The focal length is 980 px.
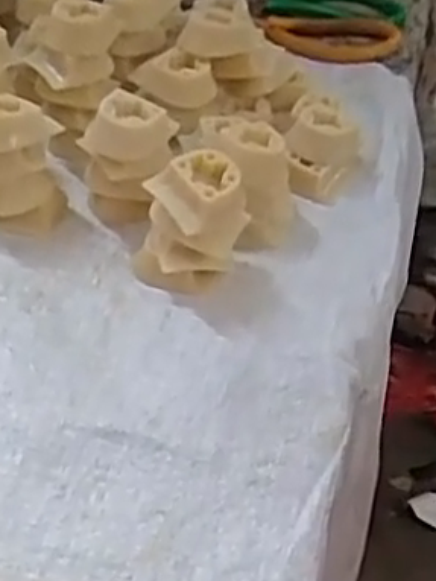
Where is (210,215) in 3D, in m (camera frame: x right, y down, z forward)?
(-0.004, -0.036, 0.475)

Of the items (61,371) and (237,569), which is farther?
(61,371)

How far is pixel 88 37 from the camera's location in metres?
0.562

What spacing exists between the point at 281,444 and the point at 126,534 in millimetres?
81

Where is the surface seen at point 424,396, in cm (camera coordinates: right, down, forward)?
(29.8, 15.2, 140.6)

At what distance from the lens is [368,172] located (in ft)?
1.943

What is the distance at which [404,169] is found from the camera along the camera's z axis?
594 mm

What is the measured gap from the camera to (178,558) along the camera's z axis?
0.390 meters

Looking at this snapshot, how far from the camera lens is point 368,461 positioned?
0.465m

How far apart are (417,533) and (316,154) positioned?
803 mm

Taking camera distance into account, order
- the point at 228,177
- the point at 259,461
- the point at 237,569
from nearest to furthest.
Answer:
the point at 237,569 → the point at 259,461 → the point at 228,177

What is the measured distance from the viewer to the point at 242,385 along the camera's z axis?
45.5 cm

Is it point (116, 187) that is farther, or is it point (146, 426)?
point (116, 187)

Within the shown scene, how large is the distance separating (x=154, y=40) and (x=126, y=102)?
0.126 meters

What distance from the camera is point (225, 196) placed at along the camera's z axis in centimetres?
47.5

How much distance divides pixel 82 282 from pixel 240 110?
0.580 ft

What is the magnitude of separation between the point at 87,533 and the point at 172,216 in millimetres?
163

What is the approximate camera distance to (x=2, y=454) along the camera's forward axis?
1.397 feet

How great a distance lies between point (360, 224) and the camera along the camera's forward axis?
1.832ft

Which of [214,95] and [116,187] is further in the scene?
[214,95]

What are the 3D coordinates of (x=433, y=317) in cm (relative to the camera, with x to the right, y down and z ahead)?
(31.8, 3.9, 144.1)

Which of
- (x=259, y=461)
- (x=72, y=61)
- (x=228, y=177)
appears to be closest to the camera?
(x=259, y=461)

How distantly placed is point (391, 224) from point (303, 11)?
0.782ft
